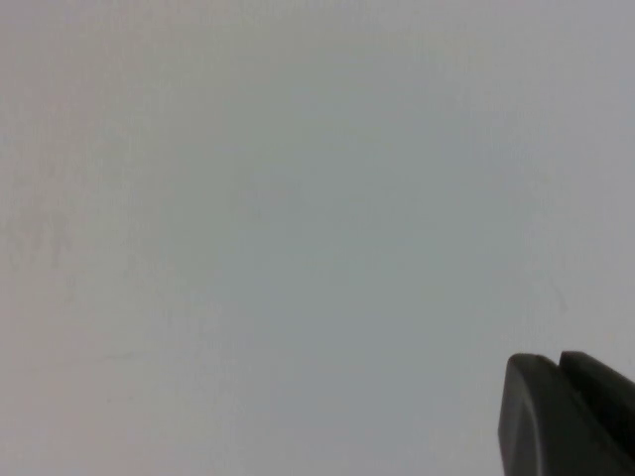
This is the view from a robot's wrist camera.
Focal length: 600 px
- Between pixel x=17, y=129 and pixel x=519, y=394, what's closest to the camera?
- pixel x=519, y=394
- Along the viewing direction, how far away is pixel x=616, y=394 (cm)?
- 9.6 cm
- I'm wondering how far pixel x=616, y=394 is from pixel x=550, y=453. [cm]
- 2.3 cm
- Report the depth value at pixel x=285, y=20. [cm]
- 36.5 cm
